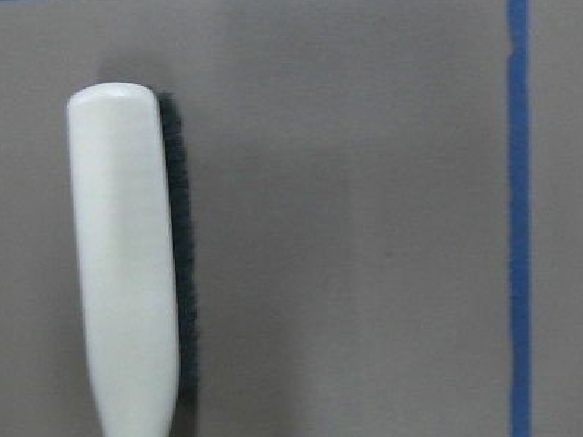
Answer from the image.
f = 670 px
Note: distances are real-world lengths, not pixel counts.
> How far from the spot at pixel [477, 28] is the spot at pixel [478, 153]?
Roughly 6.1 cm.
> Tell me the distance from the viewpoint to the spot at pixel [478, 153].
About 33.3 cm.
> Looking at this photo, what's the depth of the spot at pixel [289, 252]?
The spot at pixel [289, 252] sits about 33.8 cm away.
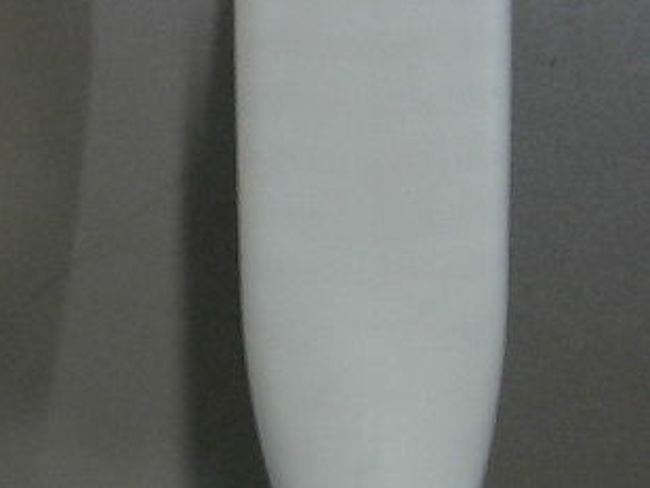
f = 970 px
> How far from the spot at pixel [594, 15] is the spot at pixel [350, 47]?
Roughly 13.1 cm.
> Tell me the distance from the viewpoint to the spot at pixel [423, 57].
About 10.7 cm.
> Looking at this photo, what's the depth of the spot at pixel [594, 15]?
The spot at pixel [594, 15] sits about 22.1 cm away.
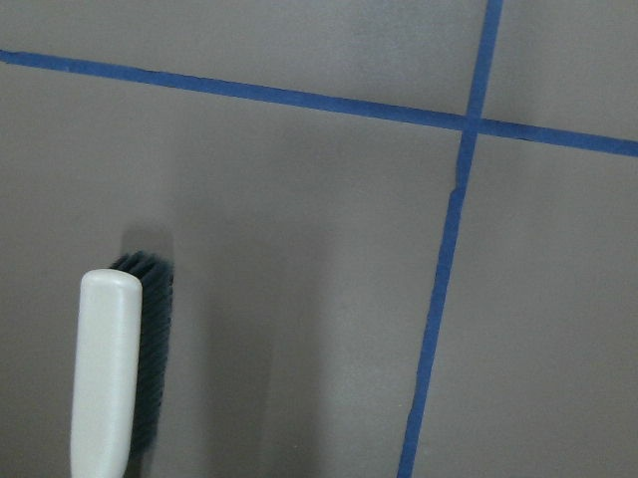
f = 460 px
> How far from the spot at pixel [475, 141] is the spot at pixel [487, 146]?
Roughly 0.9 cm.
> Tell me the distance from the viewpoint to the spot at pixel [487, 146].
About 30.7 cm.
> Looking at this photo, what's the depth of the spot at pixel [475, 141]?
The spot at pixel [475, 141] sits about 30.8 cm away.
